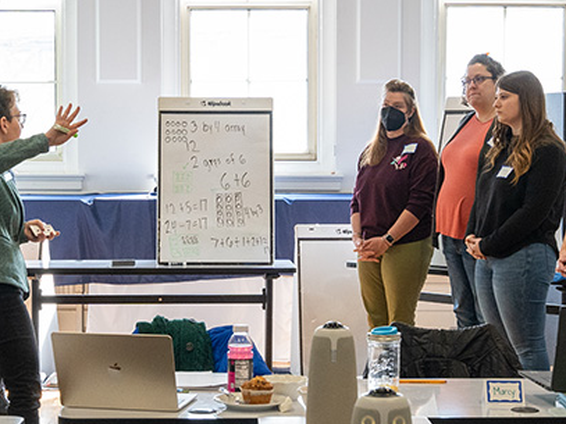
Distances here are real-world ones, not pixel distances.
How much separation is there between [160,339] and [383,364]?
90cm

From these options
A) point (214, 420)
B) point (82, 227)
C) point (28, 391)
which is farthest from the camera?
point (82, 227)

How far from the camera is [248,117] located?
5900 millimetres

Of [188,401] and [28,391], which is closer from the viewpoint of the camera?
[188,401]

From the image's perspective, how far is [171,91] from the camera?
25.7ft

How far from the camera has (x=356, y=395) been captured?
2.39 m

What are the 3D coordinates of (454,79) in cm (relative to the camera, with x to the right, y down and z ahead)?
(113, -87, 794)

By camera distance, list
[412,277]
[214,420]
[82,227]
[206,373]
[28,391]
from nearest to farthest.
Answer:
1. [214,420]
2. [206,373]
3. [28,391]
4. [412,277]
5. [82,227]

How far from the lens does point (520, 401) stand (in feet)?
9.59

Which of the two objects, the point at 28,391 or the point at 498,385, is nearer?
the point at 498,385

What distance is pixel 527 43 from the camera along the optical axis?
7992 mm

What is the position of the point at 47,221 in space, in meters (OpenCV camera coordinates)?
(-1.43, 0.06, 7.22)

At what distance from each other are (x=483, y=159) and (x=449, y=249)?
1.55ft

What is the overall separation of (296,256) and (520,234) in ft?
6.79

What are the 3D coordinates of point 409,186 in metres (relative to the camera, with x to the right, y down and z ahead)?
(0.53, -0.10, 5.06)

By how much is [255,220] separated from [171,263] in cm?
46

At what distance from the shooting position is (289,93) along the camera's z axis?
7997 mm

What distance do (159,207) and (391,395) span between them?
4096 mm

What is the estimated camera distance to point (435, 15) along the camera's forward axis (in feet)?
25.7

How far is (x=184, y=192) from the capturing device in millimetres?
5840

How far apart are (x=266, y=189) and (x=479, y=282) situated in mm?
1519

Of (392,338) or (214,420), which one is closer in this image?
(214,420)

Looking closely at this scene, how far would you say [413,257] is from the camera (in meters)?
5.11
